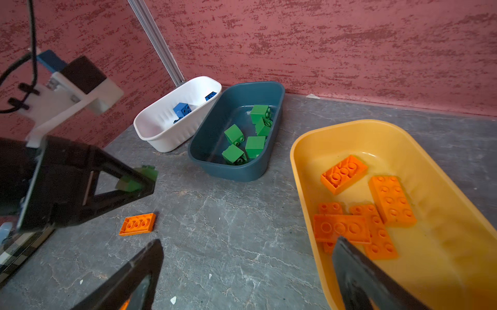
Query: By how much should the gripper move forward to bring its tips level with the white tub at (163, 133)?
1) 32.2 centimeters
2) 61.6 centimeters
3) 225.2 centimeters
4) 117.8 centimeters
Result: 1)
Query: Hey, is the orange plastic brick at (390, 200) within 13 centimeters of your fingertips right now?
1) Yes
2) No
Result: 2)
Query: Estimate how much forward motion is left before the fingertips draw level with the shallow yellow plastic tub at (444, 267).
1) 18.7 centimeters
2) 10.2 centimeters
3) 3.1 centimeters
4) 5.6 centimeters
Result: 4)
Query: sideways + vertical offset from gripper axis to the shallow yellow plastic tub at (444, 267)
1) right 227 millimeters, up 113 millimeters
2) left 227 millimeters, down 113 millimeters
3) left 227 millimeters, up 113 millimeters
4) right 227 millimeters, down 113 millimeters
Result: 4)
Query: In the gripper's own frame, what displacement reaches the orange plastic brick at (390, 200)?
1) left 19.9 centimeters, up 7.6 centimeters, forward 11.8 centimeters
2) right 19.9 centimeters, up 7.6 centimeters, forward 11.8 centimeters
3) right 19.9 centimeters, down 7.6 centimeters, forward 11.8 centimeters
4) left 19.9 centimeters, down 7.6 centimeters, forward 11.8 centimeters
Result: 3)
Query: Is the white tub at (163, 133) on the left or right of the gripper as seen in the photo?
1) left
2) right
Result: 1)
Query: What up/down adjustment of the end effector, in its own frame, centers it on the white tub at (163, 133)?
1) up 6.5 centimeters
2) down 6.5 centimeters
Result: 2)
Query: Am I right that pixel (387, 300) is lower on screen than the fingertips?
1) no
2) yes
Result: 2)
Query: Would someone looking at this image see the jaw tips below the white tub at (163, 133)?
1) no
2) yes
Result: 2)
